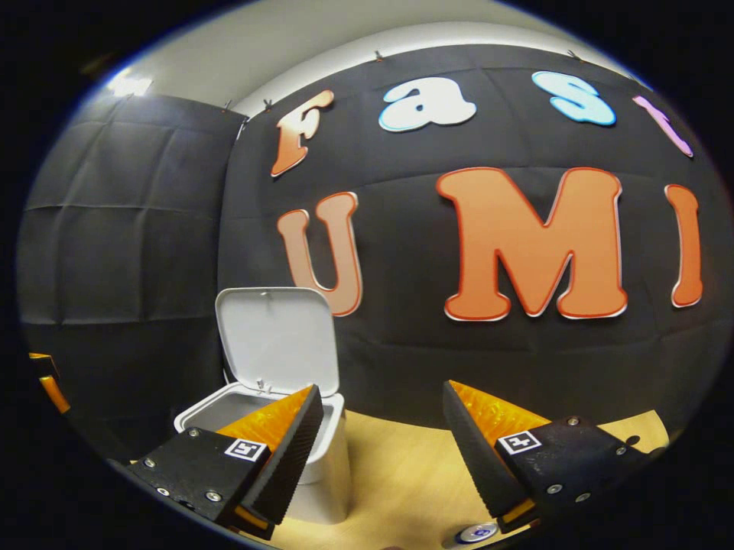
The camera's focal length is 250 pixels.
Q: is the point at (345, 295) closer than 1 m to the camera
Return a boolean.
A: true
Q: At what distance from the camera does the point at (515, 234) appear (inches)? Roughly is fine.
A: 13
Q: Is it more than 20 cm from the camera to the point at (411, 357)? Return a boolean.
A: true
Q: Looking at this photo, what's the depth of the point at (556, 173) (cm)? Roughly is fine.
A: 29
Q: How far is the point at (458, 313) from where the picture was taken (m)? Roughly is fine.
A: 0.40
